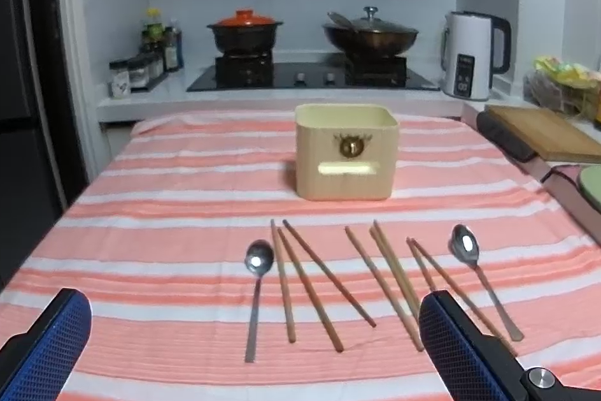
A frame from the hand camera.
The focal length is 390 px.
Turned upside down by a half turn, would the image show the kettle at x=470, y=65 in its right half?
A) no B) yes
A

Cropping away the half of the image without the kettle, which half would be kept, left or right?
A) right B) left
A

